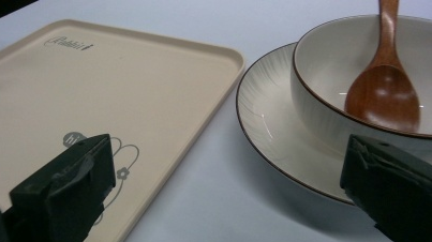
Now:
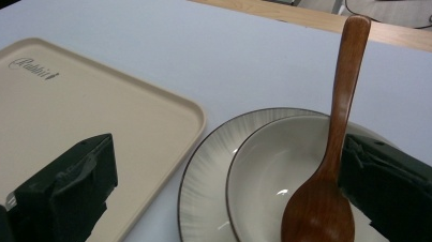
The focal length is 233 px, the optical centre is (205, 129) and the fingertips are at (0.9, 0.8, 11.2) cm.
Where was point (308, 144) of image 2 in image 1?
[353, 54]
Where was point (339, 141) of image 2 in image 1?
[391, 31]
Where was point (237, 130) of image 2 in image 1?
[277, 60]
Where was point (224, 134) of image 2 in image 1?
[267, 64]
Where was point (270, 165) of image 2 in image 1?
[320, 77]
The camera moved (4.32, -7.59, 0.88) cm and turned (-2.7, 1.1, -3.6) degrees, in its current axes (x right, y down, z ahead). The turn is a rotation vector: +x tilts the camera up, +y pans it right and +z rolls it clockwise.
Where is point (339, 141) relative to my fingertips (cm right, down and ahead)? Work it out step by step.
Same point in image 1: (391, 31)
Lens distortion: small
Corrected for the turn = (391, 31) rotated by (2.7, -1.1, 3.6) degrees = (393, 31)
Shift in y = 31 - 141 = -110 px
Pixels from centre = 31 - 129 = -98 px
Depth = (focal length · move down - pixels from centre · move ahead) / shift = (233 · (-7.59) - (-98) · 0.88) / (-110) = (-1768.47 - (-86.24)) / (-110) = -1682.23 / (-110) = 15.3 cm
Right of the camera = (x - centre x) · depth / focal length = (339 - 205) · 15.3 / 233 = 8.8 cm
Down from the camera = (y - centre y) · depth / focal length = (141 - 129) · 15.3 / 233 = 0.8 cm
Offset = (right, down, depth) - fingertips = (8.8, 0.8, 15.3) - (0.9, 0.8, 11.2) = (7.9, 0.0, 4.1) cm
Between the fingers? no
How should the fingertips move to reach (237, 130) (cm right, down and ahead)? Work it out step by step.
Same point in image 1: (277, 60)
Lens distortion: small
Corrected for the turn = (277, 60) rotated by (2.7, -1.1, 3.6) degrees = (278, 53)
Shift in y = 53 - 130 = -77 px
Pixels from centre = 53 - 129 = -76 px
Depth = (focal length · move down - pixels from centre · move ahead) / shift = (233 · (-7.59) - (-76) · 0.88) / (-77) = (-1768.47 - (-66.88)) / (-77) = -1701.59 / (-77) = 22.1 cm
Right of the camera = (x - centre x) · depth / focal length = (237 - 205) · 22.1 / 233 = 3.0 cm
Down from the camera = (y - centre y) · depth / focal length = (130 - 129) · 22.1 / 233 = 0.1 cm
Offset = (right, down, depth) - fingertips = (3.0, 0.1, 22.1) - (0.9, 0.8, 11.2) = (2.1, -0.7, 10.9) cm
Between the fingers? no
